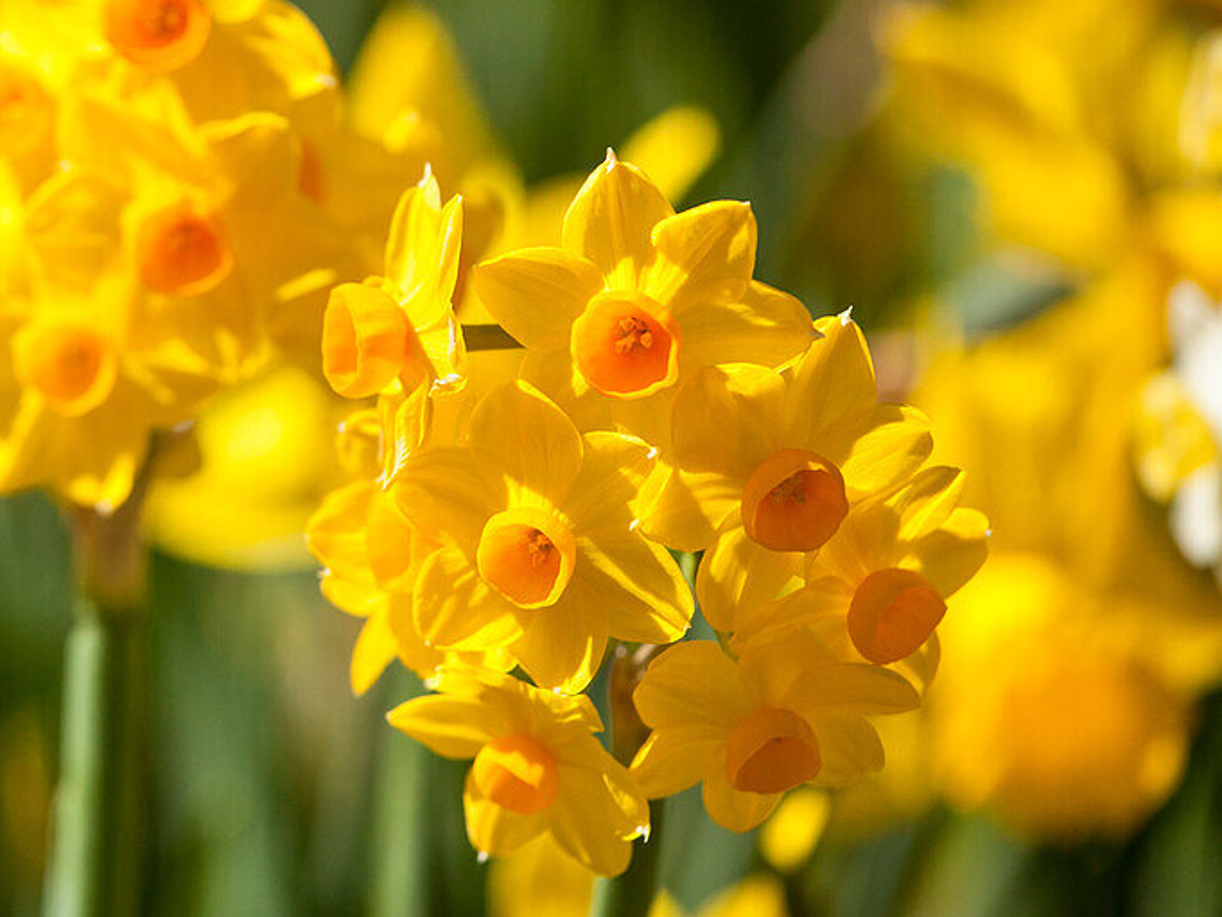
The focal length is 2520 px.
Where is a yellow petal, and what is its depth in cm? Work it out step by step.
Location: (745, 327)
Endpoints: (684, 336), (811, 322)
Size in the image = √((811 - 684)² + (336 - 322)²) = 128 px
True size ≈ 1.2 cm
Distance = focal length × true size / size in the image = 2520 × 1.2 / 128 = 23.6 cm
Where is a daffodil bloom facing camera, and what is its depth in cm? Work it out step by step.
Location: (637, 300)
Endpoints: (492, 313), (804, 307)
Size in the image = √((804 - 492)² + (313 - 307)²) = 312 px
True size ≈ 3.0 cm
Distance = focal length × true size / size in the image = 2520 × 3.0 / 312 = 24.2 cm
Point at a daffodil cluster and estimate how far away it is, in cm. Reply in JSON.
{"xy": [88, 155], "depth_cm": 27.6}
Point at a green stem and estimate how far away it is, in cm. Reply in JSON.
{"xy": [99, 758], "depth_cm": 30.3}
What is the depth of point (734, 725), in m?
0.241
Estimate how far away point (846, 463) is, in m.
0.241
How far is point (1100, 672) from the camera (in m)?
0.393
